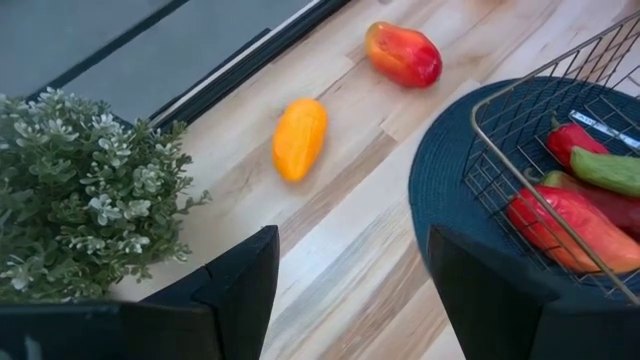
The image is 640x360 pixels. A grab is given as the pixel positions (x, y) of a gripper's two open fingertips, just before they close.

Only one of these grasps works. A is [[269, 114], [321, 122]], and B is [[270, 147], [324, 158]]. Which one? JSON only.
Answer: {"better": "B", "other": "finger_hits_object"}

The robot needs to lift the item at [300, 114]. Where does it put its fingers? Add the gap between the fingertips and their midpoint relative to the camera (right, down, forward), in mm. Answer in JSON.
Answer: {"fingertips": [[270, 136], [330, 152]], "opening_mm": 79, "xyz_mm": [-29, -49, 407]}

